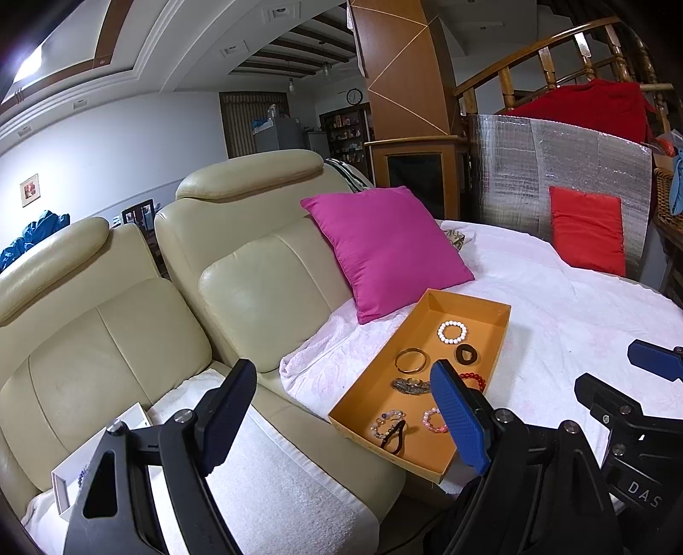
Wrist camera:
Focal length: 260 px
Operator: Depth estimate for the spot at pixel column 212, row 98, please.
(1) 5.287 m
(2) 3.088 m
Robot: 2
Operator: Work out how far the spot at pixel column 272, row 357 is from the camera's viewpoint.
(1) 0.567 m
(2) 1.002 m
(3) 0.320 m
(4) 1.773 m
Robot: 1
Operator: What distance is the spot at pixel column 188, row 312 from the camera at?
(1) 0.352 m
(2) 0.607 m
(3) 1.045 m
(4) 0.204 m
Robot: 2
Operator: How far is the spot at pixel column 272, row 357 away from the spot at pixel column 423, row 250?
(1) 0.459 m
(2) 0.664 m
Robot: 1
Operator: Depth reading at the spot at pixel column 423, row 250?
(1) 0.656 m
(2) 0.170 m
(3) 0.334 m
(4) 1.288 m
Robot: 1
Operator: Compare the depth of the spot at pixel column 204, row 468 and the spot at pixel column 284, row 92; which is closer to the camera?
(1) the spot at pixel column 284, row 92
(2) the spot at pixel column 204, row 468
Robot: 2
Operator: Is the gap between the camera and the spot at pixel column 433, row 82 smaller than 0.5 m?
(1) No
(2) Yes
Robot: 1
